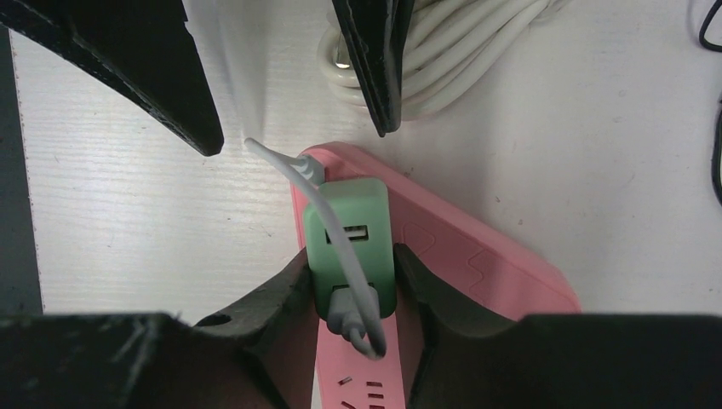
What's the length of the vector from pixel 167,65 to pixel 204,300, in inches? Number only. 5.0
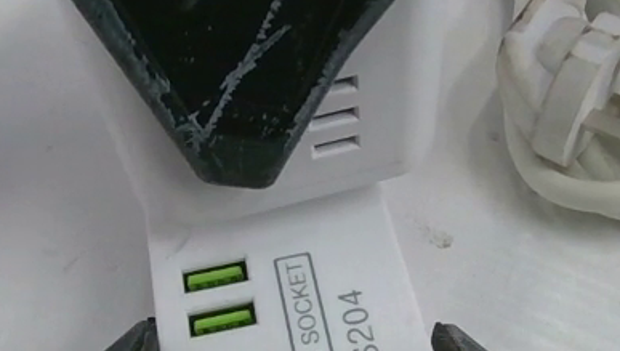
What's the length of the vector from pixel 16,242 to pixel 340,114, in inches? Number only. 3.9
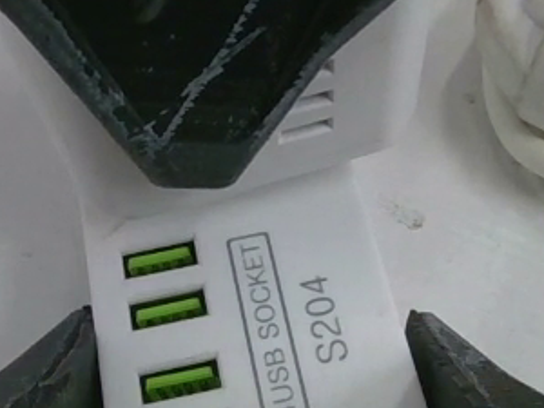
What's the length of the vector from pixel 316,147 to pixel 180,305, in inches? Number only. 1.3
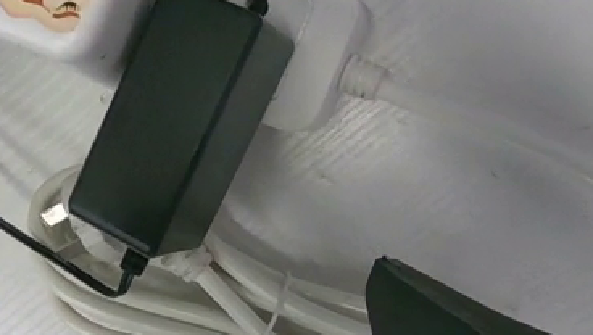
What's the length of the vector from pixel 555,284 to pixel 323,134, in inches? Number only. 3.5
